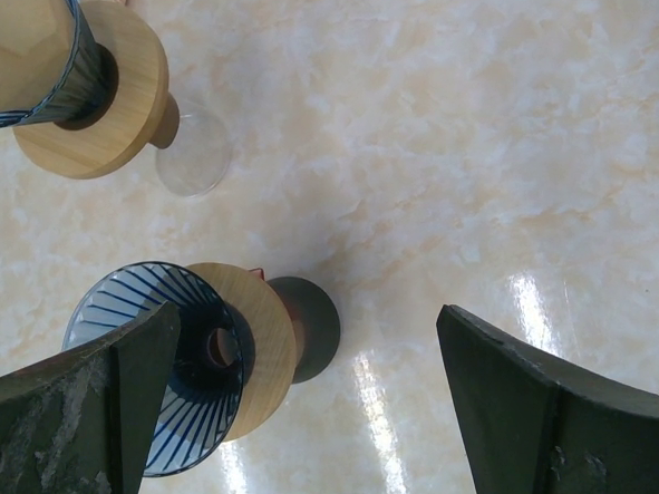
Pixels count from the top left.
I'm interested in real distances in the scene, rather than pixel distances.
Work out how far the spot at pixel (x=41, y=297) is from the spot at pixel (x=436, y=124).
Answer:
43.0 cm.
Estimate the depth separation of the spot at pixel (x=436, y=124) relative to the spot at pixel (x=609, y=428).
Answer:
30.5 cm.
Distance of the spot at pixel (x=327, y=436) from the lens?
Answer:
36.2 cm.
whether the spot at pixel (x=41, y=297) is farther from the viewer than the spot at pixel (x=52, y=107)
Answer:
Yep.
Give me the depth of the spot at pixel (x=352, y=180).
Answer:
38.1 cm.
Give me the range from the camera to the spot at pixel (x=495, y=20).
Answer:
36.8 cm.
